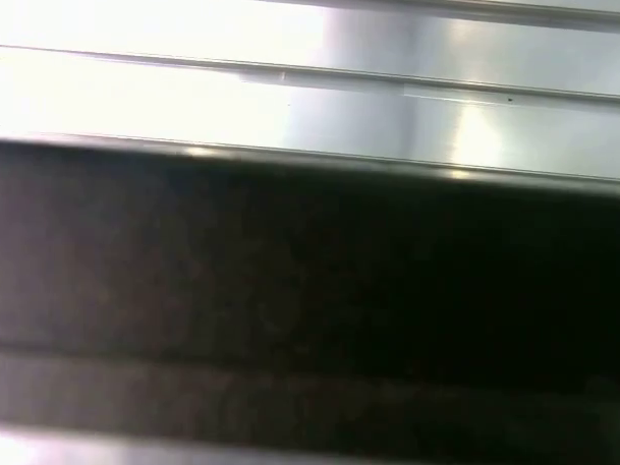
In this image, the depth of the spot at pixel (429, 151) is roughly 19.9cm.
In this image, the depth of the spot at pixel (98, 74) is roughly 19.4cm.
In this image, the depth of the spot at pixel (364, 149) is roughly 19.9cm.
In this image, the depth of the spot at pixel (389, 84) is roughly 20.0cm.
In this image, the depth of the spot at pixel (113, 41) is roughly 19.4cm.
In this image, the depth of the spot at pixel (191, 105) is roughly 19.7cm.
